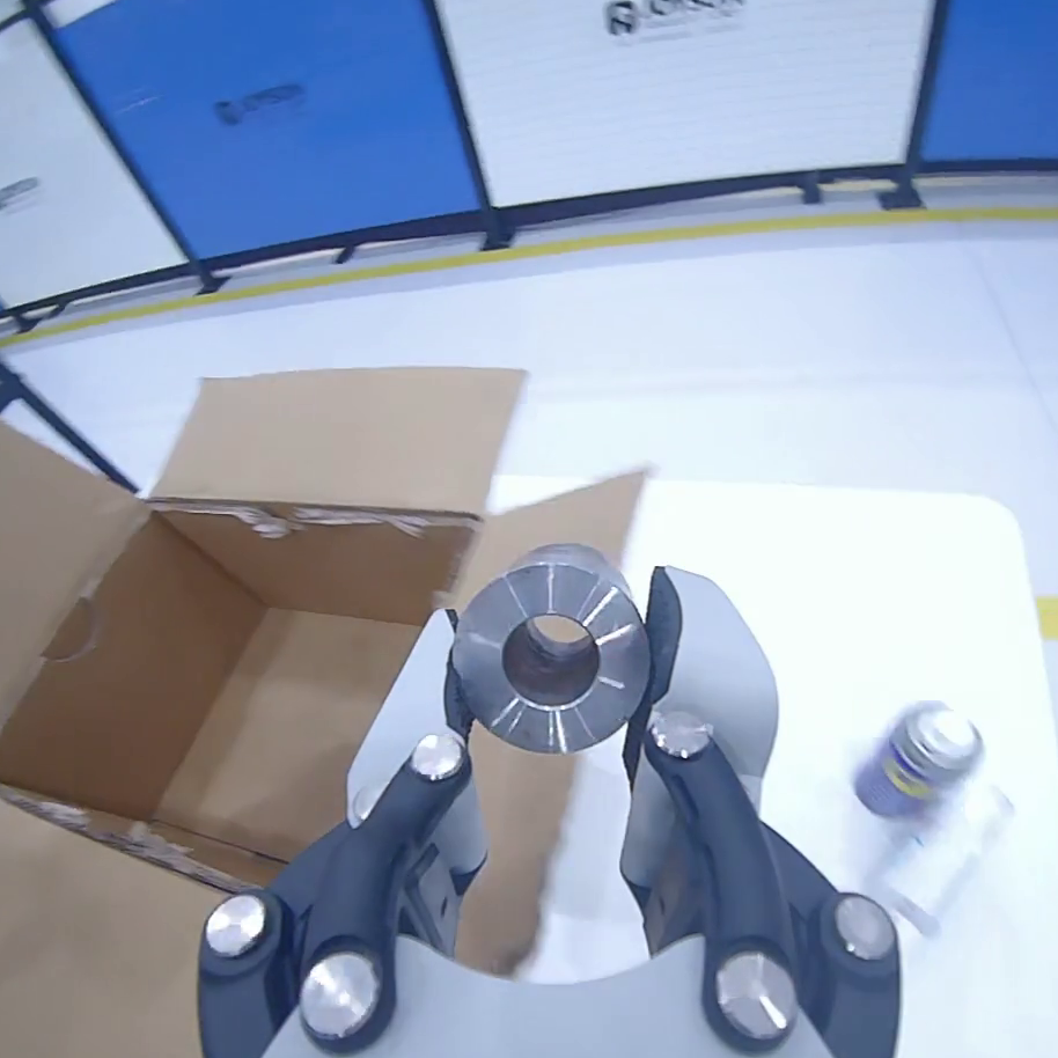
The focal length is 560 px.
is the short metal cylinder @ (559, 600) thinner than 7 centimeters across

Yes.

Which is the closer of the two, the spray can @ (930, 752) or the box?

The spray can.

